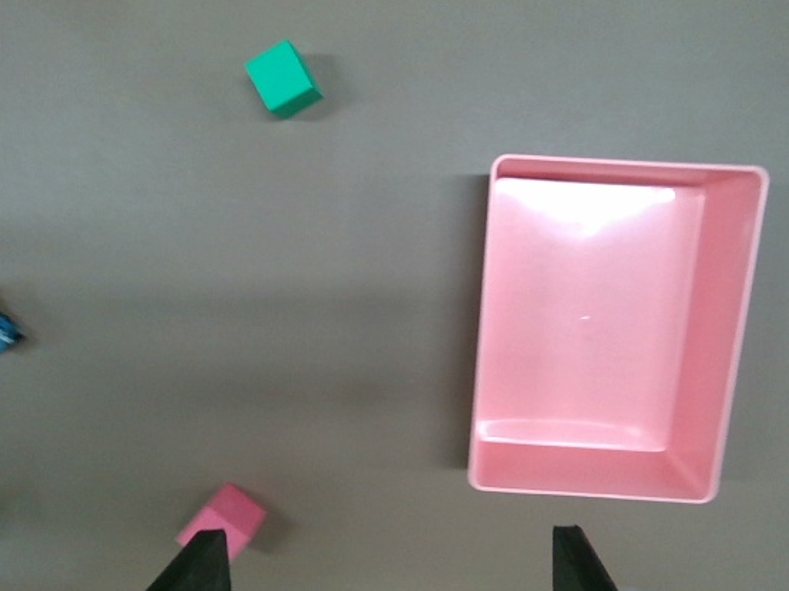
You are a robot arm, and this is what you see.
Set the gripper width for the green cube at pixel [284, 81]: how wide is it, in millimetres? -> about 54 mm
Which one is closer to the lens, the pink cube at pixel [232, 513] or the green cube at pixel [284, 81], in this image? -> the green cube
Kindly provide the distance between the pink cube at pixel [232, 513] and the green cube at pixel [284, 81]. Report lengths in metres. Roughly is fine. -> about 0.47 m
